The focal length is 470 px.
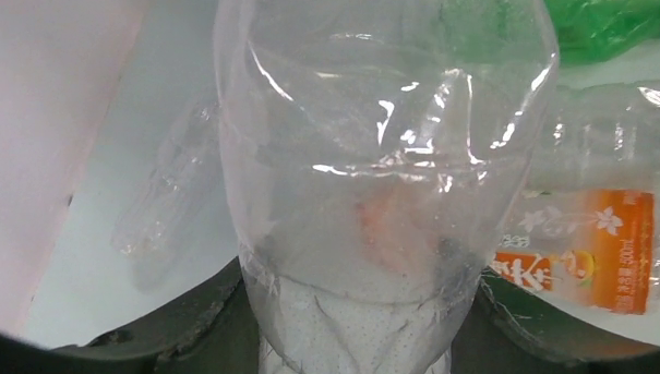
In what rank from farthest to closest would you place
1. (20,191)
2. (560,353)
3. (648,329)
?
(20,191)
(648,329)
(560,353)

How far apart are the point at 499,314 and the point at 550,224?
175 millimetres

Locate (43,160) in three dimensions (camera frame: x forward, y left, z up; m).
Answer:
(0.617, 0.358, 0.033)

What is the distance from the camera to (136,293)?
515 mm

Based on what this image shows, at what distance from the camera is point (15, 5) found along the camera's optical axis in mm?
549

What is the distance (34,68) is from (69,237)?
0.208 meters

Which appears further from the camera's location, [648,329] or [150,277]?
[150,277]

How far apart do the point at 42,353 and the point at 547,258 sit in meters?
0.235

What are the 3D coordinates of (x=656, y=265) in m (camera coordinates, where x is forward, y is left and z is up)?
(0.207, -0.153, -0.037)

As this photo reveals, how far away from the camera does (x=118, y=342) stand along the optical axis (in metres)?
0.070

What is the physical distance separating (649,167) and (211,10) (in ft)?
1.581

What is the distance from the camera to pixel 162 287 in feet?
1.618

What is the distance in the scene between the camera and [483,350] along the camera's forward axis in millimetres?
82

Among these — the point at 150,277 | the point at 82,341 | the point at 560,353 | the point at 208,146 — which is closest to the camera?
the point at 560,353

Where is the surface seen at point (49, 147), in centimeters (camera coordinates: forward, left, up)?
(61.8, 35.1, 4.9)

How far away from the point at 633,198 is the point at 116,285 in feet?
1.682

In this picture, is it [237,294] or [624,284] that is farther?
[624,284]

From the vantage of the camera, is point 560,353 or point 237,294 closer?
point 560,353

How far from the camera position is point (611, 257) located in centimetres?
21.4

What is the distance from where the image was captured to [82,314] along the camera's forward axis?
0.566 metres

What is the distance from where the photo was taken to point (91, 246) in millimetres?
586

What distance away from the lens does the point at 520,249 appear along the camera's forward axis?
24.2 centimetres

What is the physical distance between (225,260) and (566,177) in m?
0.311
